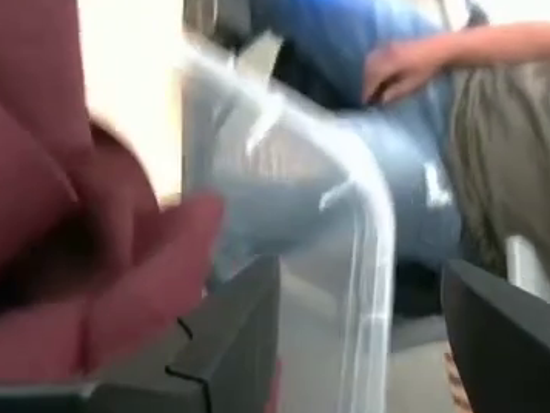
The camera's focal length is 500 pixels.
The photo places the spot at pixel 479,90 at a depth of 75.0 cm.
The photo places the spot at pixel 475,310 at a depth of 8.6 cm.
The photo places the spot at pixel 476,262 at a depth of 73.6 cm.
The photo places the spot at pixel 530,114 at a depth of 69.6 cm.
